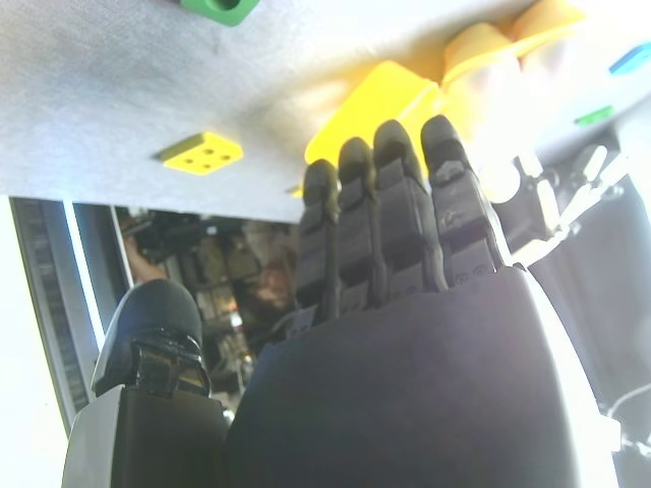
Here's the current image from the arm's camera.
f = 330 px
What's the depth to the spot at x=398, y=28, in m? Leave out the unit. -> 0.18
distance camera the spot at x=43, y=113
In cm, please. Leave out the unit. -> 17
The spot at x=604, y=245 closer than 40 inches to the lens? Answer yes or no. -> yes
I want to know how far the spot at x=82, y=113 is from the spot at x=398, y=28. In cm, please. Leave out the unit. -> 18
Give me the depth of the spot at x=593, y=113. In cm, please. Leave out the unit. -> 46
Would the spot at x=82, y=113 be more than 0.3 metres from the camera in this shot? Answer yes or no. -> no
